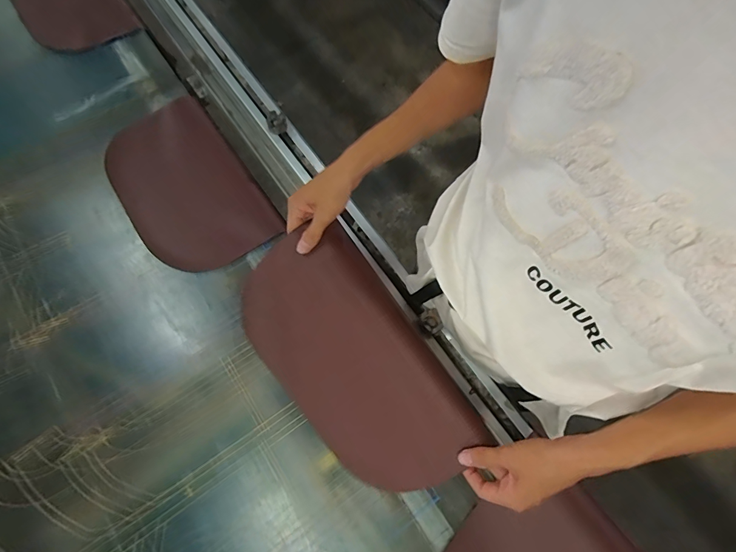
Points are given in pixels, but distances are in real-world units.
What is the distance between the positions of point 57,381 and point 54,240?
0.250 meters

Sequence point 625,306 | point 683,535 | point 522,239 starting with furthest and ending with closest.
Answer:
point 683,535
point 522,239
point 625,306

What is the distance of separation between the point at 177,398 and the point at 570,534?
74.6 centimetres

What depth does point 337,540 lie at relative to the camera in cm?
51.5

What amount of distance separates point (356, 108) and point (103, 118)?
1410 millimetres

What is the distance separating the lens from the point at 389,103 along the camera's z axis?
203.4cm

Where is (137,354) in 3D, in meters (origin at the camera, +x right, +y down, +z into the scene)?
(-0.360, 0.123, 0.586)

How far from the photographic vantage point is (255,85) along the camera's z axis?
0.693 meters

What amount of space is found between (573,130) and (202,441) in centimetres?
59.7

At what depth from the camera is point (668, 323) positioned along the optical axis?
25.6cm

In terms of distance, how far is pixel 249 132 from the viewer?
77.6 cm

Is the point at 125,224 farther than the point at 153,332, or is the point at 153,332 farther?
the point at 125,224

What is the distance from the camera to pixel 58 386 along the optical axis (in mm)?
566

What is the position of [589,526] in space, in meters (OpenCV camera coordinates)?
(0.415, 0.470, 0.703)

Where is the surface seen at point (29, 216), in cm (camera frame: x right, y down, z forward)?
(-61.0, -10.8, 67.7)

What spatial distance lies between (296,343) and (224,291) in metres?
0.162

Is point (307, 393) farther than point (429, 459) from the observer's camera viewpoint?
Yes

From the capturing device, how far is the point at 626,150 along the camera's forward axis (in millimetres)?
225

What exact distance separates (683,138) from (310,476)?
556mm

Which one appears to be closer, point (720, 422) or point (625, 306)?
point (625, 306)

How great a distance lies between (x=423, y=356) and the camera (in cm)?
57.8

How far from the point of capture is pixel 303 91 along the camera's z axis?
1862mm

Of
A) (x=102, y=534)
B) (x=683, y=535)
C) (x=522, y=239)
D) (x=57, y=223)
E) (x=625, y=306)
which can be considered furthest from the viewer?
(x=683, y=535)
